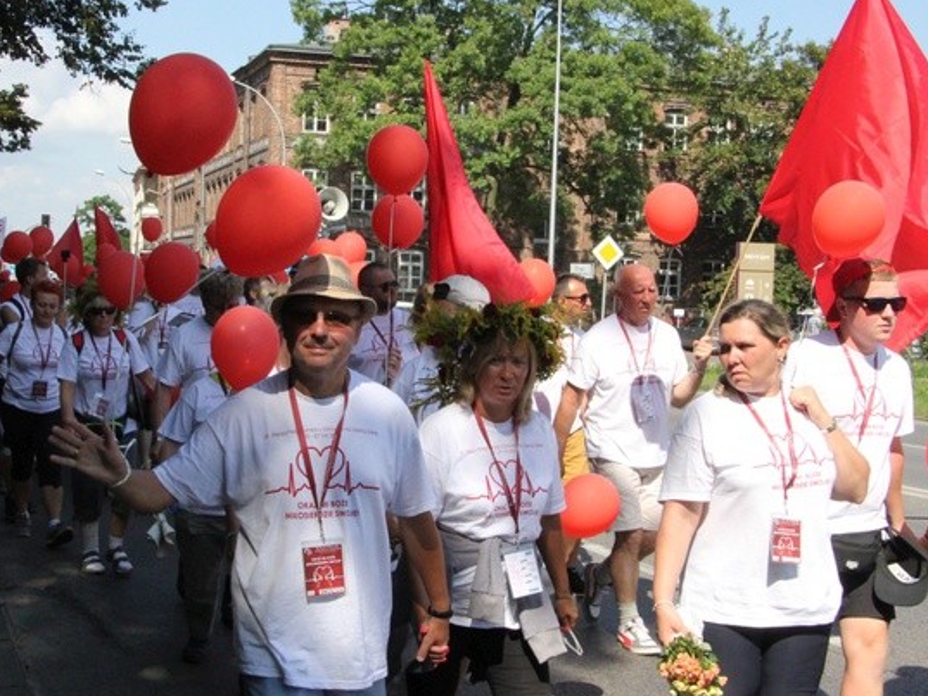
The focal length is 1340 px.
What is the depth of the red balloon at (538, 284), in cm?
804.7
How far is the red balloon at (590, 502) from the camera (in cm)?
553.9
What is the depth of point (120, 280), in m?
7.480
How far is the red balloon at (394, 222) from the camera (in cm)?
763.7
